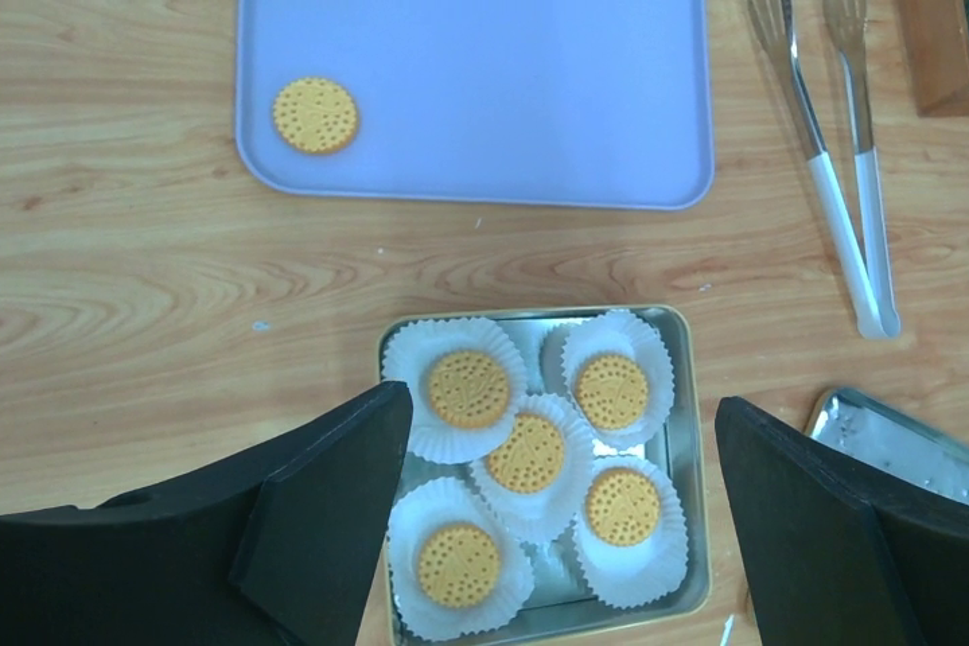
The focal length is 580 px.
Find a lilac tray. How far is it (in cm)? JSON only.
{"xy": [534, 101], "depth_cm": 39.5}
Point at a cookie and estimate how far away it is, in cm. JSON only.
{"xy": [459, 557], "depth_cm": 34.2}
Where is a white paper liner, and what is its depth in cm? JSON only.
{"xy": [440, 504], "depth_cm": 34.3}
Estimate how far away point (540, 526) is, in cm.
35.4
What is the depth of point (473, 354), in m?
0.355
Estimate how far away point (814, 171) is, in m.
0.428
